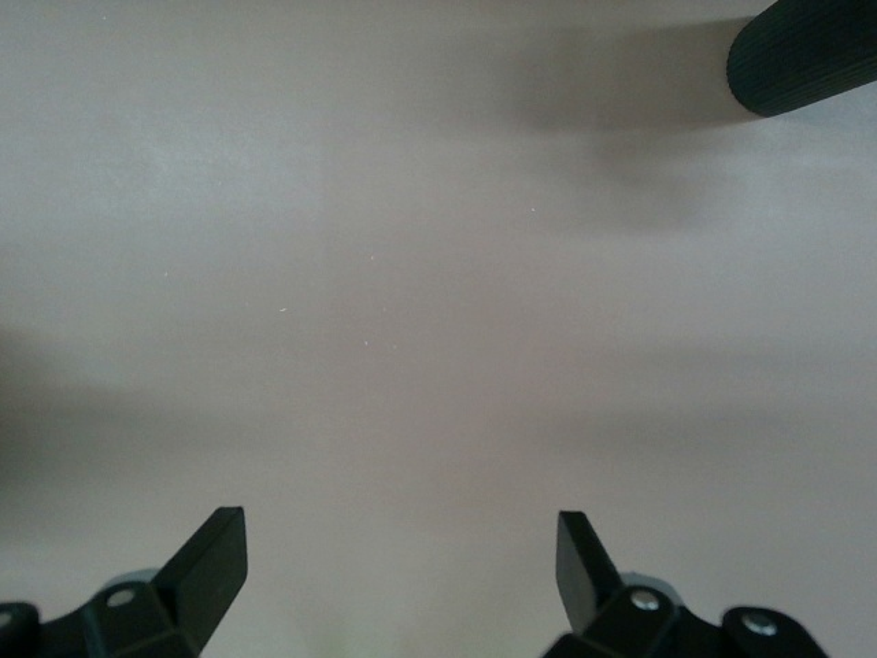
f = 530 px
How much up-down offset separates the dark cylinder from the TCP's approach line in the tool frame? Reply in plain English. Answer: Measured in the wrist cam image, the dark cylinder's vertical distance from the end effector's aim line is 240 mm up.
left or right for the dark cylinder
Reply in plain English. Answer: To line up with the dark cylinder, the gripper must shift right.
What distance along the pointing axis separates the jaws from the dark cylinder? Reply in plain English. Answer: The forward offset of the dark cylinder from the gripper's fingertips along the approach axis is 254 mm.
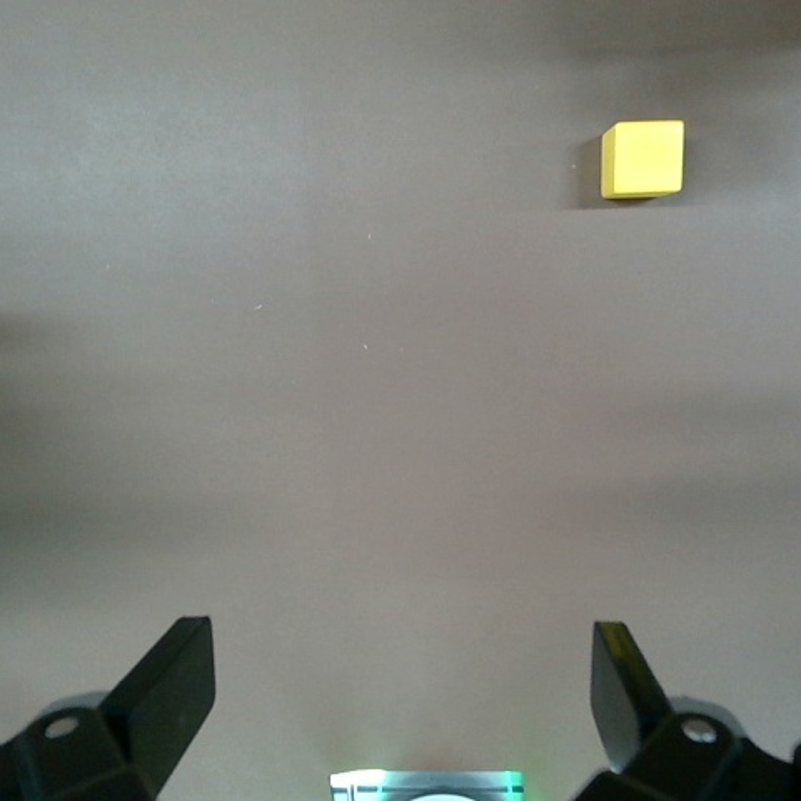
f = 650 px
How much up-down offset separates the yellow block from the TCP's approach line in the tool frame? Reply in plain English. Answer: Measured in the wrist cam image, the yellow block's vertical distance from the end effector's aim line is 206 mm up.
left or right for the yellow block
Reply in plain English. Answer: To line up with the yellow block, the gripper must shift right.
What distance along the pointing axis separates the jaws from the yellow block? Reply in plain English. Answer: The forward offset of the yellow block from the gripper's fingertips along the approach axis is 327 mm.
